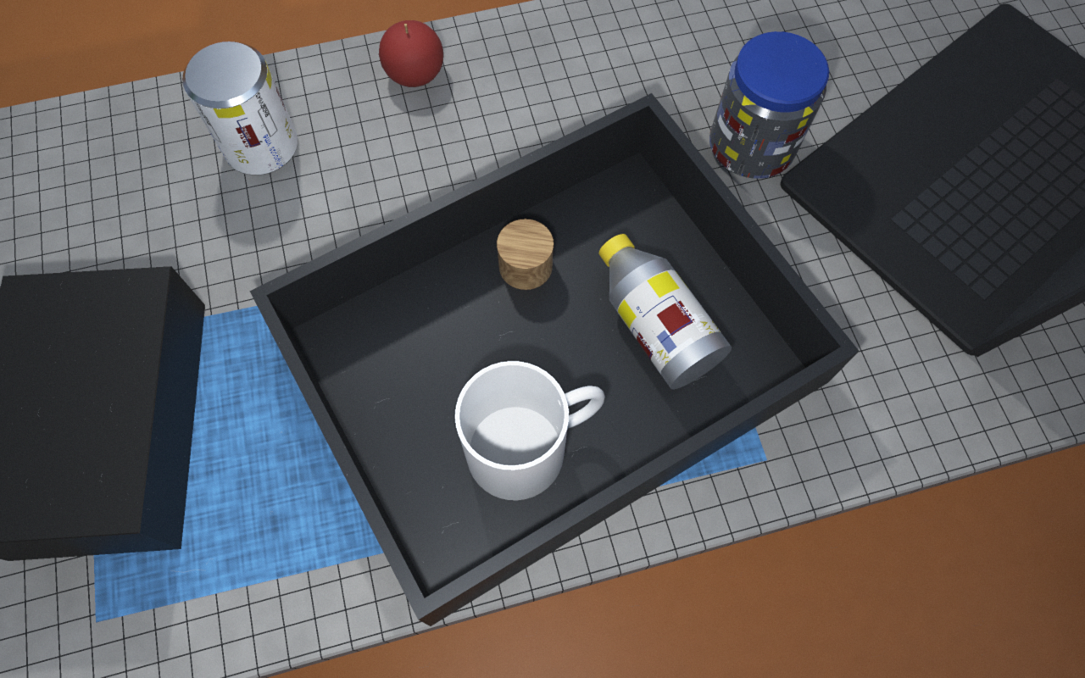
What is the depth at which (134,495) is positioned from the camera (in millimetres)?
607

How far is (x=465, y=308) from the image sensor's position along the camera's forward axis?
750mm

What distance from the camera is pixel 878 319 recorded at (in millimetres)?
753

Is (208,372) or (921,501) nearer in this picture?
(208,372)

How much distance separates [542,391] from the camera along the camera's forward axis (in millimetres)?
649

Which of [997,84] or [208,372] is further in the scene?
[997,84]

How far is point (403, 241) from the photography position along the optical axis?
0.720m

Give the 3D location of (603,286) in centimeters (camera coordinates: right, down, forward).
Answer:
(5.6, -4.8, 76.0)

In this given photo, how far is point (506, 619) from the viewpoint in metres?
1.320

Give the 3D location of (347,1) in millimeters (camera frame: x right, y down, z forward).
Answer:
(-434, -753, 1824)

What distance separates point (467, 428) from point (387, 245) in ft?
0.582

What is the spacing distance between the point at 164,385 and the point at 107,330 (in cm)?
6.5

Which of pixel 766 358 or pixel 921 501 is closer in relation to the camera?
pixel 766 358

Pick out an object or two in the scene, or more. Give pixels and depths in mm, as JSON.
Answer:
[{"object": "cylinder", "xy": [525, 253], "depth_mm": 725}, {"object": "box", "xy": [96, 411], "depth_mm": 632}]

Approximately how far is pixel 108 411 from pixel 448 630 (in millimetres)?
817

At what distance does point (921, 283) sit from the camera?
0.755 m

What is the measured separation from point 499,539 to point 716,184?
0.358 m

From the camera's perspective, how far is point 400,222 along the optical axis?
0.702 meters
